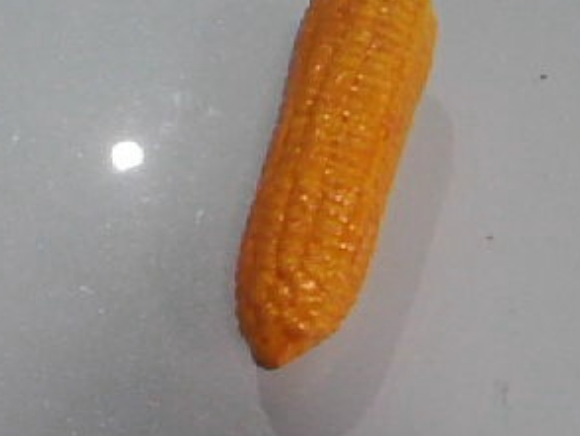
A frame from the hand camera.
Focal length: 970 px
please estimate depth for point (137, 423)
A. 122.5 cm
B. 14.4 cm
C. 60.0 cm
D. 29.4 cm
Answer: D
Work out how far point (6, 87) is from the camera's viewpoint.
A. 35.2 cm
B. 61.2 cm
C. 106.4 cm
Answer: A
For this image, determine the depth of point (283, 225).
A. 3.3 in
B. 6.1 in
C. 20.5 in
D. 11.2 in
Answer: D
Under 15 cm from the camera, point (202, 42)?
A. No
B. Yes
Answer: A
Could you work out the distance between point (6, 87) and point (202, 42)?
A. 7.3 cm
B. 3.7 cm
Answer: A
